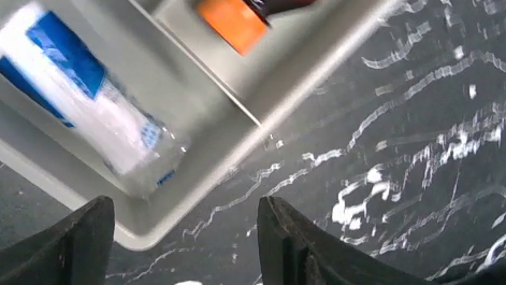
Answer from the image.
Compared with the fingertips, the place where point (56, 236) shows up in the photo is lower.
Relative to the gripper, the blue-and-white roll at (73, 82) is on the left.
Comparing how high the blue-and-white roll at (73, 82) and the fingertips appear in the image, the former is higher.
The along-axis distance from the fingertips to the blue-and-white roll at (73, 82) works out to 53 mm.
